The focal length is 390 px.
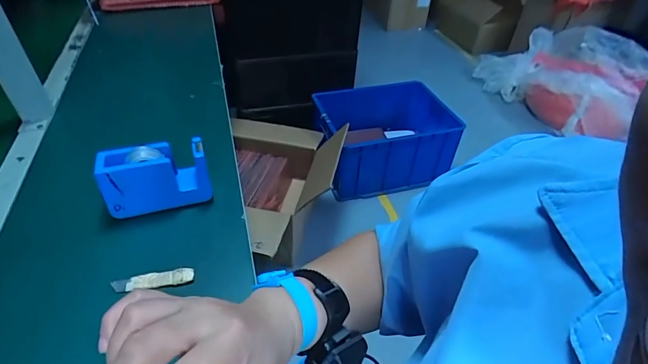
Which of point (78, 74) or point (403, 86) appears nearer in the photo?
point (78, 74)

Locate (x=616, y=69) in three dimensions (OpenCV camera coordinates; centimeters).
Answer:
(161.5, -62.2, 213.0)

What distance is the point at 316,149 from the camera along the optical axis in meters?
1.475

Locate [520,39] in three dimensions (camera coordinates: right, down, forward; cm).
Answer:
(124.0, -89.9, 243.0)

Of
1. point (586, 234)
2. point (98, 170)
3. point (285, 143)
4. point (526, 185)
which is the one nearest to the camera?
point (586, 234)

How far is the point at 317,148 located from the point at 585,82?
5.108 ft

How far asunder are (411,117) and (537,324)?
1731 mm

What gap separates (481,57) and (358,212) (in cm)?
158.2

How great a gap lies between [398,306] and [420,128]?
1.627m

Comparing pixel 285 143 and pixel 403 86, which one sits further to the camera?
pixel 403 86

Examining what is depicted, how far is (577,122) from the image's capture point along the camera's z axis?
6.689 feet

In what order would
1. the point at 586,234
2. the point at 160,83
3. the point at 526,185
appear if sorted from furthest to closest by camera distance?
the point at 160,83 > the point at 526,185 > the point at 586,234

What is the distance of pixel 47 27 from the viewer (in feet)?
4.050

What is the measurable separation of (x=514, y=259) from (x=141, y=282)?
0.387 m

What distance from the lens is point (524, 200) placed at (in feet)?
0.817

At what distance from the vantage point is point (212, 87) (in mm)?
780

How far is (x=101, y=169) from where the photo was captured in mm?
461

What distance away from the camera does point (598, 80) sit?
2011mm

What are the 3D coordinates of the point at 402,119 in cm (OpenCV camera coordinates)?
(37.9, -30.1, 186.2)

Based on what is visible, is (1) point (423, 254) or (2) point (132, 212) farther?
(2) point (132, 212)

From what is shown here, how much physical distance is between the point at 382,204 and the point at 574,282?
4.866 ft

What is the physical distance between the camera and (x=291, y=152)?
1438 mm

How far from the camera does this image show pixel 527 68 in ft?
7.805
